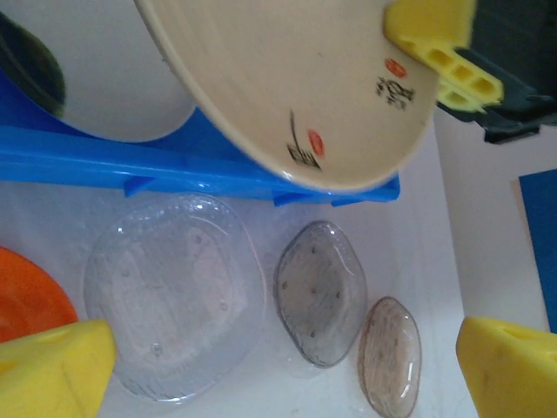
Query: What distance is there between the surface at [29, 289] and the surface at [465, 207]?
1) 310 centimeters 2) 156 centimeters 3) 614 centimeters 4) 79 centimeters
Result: 4
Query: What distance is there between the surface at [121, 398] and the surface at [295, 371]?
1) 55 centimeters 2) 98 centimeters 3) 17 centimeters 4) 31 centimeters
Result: 3
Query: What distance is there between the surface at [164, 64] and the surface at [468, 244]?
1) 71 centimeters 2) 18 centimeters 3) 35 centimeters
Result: 1
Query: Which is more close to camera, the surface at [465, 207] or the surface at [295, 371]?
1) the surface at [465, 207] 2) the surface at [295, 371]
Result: 2
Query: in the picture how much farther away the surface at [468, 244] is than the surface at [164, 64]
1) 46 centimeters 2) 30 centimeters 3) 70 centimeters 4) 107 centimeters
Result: 1
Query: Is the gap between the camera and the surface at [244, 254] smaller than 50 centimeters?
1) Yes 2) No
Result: 1
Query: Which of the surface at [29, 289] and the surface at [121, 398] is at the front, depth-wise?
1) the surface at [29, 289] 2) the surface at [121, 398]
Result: 1
